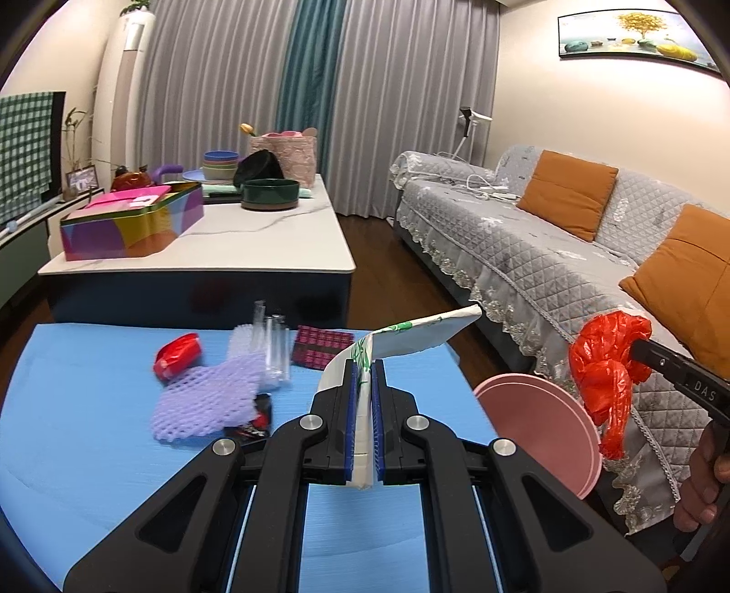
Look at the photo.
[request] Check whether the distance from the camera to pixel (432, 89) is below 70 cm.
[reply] no
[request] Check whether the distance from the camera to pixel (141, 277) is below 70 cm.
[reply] yes
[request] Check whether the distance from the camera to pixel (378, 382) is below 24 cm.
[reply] yes
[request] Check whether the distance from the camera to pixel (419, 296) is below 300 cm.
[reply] yes
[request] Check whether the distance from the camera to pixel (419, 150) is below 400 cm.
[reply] yes
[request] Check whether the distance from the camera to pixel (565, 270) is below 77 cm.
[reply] yes
